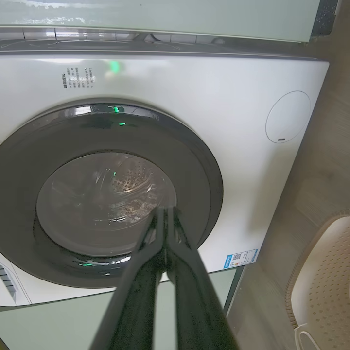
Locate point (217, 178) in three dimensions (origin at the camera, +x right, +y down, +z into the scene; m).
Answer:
(0.082, 0.006, 0.482)

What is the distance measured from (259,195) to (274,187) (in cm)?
4.0

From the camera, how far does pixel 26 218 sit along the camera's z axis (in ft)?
1.431

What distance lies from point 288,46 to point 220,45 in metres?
0.138

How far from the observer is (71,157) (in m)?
0.408

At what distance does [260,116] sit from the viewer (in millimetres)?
472

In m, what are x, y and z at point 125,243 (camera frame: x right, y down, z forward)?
(-0.123, 0.166, 0.581)

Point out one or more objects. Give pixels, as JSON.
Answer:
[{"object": "basket", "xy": [320, 287]}]

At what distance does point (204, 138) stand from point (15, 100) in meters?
0.330

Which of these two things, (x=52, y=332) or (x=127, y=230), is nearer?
(x=127, y=230)

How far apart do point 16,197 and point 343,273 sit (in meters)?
0.581

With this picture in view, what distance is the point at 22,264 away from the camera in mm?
470

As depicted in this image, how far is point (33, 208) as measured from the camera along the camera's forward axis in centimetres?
43.3

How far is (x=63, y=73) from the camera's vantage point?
1.185 ft

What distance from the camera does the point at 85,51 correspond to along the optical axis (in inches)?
14.07

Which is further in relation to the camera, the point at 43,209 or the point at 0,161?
the point at 43,209

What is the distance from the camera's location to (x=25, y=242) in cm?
45.6

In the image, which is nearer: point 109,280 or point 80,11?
point 80,11
